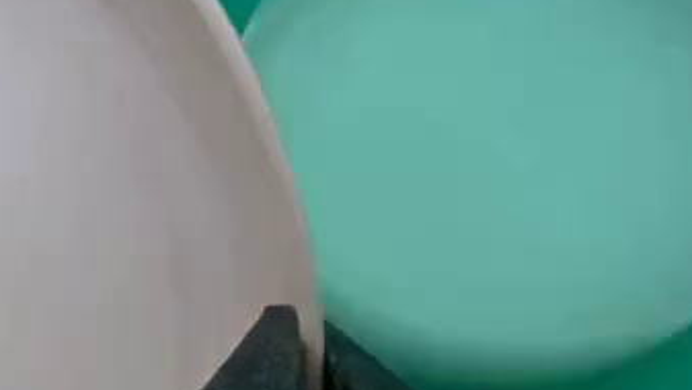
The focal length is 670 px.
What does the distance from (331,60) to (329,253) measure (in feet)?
0.272

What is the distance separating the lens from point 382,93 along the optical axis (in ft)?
0.907

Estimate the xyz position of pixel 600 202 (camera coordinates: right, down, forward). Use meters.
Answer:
(0.087, 0.003, 0.250)

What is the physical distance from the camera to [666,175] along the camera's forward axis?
0.821ft

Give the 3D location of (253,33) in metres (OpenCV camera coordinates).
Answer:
(-0.039, -0.066, 0.274)

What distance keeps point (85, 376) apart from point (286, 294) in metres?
0.049

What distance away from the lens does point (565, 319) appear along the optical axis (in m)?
0.233

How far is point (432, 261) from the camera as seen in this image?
24.8cm

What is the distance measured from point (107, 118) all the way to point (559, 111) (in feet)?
0.630

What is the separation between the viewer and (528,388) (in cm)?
23.1

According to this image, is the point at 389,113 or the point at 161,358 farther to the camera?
the point at 389,113

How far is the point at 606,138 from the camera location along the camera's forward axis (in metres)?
0.260

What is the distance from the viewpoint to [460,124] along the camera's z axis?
0.885ft

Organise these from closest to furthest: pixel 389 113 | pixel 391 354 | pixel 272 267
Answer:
pixel 272 267
pixel 391 354
pixel 389 113

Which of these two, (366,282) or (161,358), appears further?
(366,282)

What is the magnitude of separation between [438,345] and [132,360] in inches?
5.13

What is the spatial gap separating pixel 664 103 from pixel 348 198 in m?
0.117

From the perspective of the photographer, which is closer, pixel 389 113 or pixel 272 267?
pixel 272 267

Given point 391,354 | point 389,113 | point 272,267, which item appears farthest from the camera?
point 389,113

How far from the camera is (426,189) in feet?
0.852

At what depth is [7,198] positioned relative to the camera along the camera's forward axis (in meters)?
0.127

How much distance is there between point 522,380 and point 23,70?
18.3 cm

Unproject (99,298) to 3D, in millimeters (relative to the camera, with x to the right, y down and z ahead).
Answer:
(-49, 21, 126)
